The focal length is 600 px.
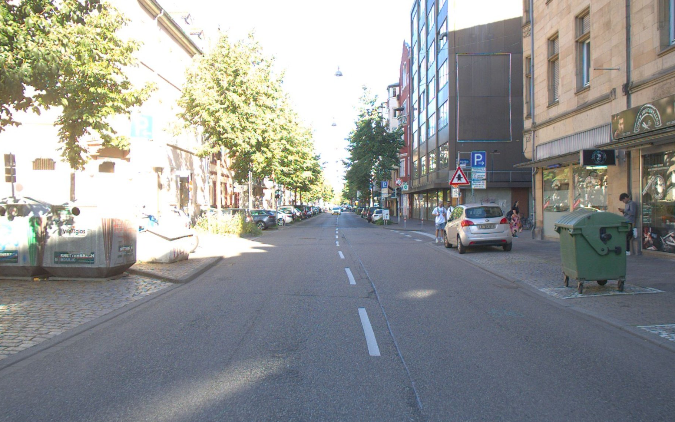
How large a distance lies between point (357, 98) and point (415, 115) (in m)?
19.8

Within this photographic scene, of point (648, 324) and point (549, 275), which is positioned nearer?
point (648, 324)

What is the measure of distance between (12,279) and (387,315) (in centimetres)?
836

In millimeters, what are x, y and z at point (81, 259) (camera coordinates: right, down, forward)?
(-5211, 943, 12211)

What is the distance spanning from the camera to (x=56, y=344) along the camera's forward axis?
269 inches

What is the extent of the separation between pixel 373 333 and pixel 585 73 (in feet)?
55.6

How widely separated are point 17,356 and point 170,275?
6.67 meters

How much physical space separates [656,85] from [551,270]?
5.78m

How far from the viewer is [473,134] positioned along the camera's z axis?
45497 mm

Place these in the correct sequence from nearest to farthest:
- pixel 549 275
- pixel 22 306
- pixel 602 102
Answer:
pixel 22 306
pixel 549 275
pixel 602 102

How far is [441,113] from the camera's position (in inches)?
1966

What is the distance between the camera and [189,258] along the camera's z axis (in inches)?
658

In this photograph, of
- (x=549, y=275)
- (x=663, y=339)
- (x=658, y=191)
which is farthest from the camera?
(x=658, y=191)

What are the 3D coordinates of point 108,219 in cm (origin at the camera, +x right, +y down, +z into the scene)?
(-461, 17, 1208)

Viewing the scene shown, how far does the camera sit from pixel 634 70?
55.5 feet

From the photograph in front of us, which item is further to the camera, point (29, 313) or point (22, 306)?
point (22, 306)

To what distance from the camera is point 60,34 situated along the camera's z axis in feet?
27.8

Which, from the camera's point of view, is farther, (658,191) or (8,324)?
(658,191)

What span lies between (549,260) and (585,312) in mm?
7592

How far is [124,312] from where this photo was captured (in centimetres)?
894

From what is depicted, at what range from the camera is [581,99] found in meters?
20.6

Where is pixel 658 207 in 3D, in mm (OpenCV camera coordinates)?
(8853, -104, 16451)

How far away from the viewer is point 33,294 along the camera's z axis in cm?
1032
